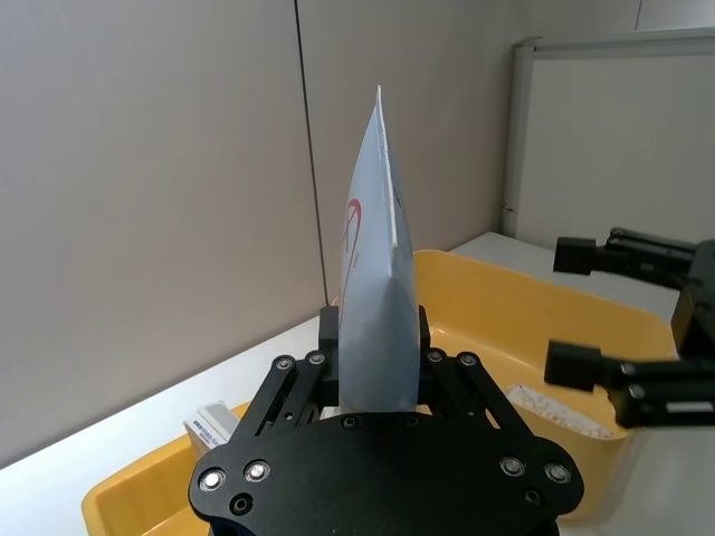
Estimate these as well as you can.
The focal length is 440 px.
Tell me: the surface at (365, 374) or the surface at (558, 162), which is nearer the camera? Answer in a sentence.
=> Looking at the surface at (365, 374) and the surface at (558, 162), what sits nearer the lens is the surface at (365, 374).
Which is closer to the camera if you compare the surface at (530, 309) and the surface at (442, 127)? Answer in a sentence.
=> Comparing the surface at (530, 309) with the surface at (442, 127), the nearer to the camera is the surface at (530, 309).
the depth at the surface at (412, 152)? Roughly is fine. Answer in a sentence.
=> The camera sees the surface at (412, 152) at a depth of 74 cm.
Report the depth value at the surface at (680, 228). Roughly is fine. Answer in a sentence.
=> Relative to the camera, the surface at (680, 228) sits at a depth of 70 cm.
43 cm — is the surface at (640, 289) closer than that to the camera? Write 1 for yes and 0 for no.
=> 0
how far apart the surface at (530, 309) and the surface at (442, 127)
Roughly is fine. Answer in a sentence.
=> As the crow flies, the surface at (530, 309) to the surface at (442, 127) is 40 cm.
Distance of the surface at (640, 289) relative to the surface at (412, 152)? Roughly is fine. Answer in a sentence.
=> The surface at (412, 152) and the surface at (640, 289) are 47 cm apart.
